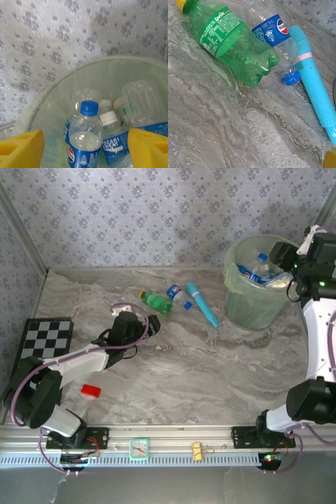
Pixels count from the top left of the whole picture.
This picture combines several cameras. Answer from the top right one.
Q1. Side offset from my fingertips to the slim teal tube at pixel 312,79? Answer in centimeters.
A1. Roughly 14.4 cm to the right for the slim teal tube at pixel 312,79.

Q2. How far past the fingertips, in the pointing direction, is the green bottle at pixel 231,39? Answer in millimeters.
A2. About 152 mm, forward only.

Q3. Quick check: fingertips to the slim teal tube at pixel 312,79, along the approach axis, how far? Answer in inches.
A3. Looks like 9.3 in.

